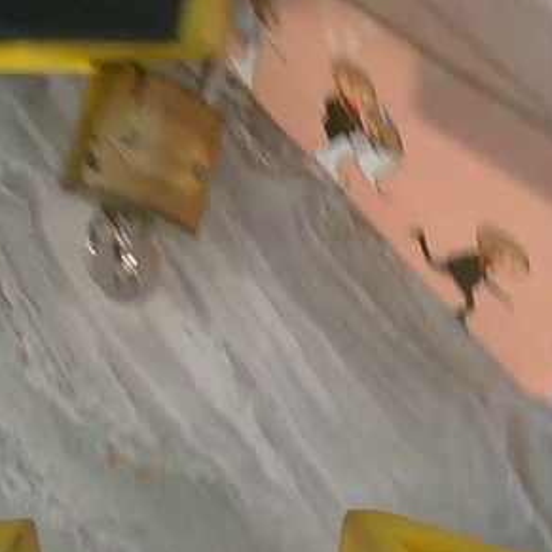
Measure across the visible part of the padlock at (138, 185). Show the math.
Real size ≈ 2.6 cm
Edge pixels: (67, 165), (206, 205)
Apparent size = √((206 − 67)² + (205 − 165)²) = 145 px
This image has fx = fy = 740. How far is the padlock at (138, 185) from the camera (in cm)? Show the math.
Distance from the camera = focal length × real size / apparent size = 740 × 2.6 / 145 = 13.3 cm
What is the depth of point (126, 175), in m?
0.130
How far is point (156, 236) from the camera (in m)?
0.186
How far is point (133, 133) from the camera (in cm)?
12.9
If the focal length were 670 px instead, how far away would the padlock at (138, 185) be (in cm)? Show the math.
Distance from the camera = focal length × real size / apparent size = 670 × 2.6 / 145 = 12.0 cm
